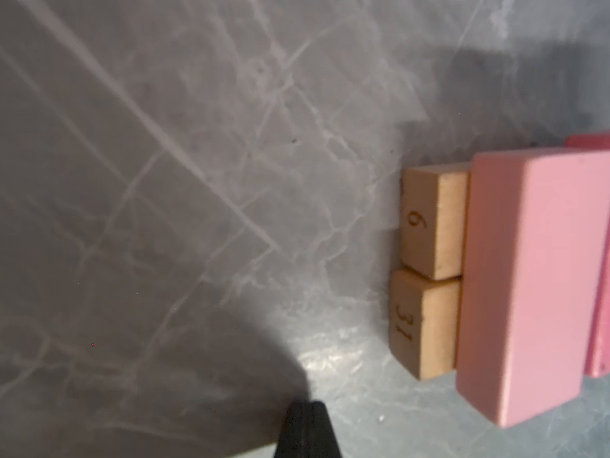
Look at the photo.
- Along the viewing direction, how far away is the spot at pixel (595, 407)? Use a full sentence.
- Along the camera's viewing axis, the spot at pixel (595, 407) is 15.7 cm out.
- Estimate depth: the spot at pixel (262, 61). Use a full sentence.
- The spot at pixel (262, 61) has a depth from the camera of 7.5 cm.
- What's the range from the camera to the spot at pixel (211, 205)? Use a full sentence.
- In this image, the depth of the spot at pixel (211, 205) is roughly 7.8 cm.
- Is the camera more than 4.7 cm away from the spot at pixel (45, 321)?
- yes
